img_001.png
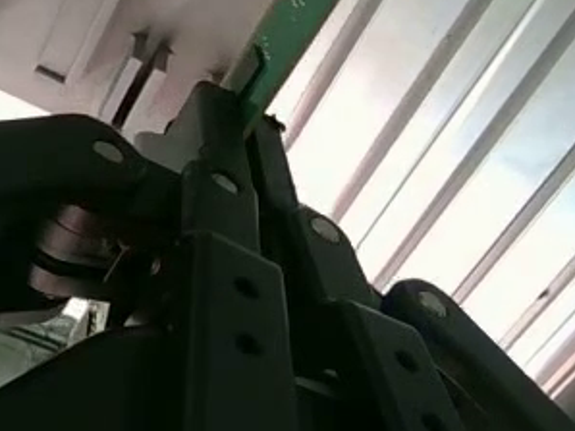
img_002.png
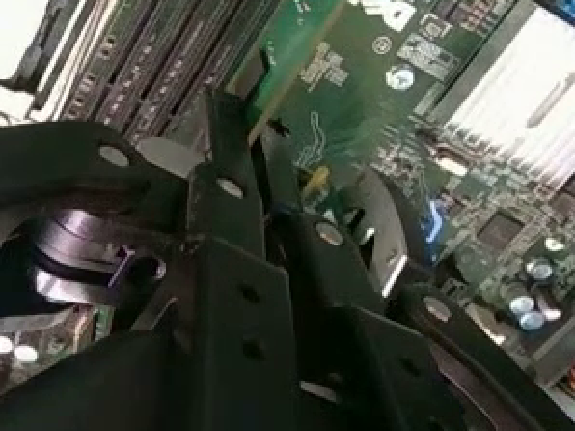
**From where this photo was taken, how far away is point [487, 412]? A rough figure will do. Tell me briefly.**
That's 12 cm.

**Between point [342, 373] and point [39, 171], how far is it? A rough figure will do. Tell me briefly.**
Close to 5 cm.

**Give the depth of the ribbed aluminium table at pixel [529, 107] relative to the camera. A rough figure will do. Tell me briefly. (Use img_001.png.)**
It's 34 cm away.

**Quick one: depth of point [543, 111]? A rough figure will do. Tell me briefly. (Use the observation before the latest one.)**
Roughly 34 cm.

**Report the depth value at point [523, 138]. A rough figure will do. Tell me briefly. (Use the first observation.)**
Point [523, 138] sits about 35 cm away.

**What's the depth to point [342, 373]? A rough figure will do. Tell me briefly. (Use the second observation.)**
The camera is 10 cm from point [342, 373].

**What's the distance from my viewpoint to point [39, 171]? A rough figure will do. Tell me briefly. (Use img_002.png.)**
Looks like 10 cm.

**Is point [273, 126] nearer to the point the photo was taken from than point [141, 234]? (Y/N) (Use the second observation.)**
N.

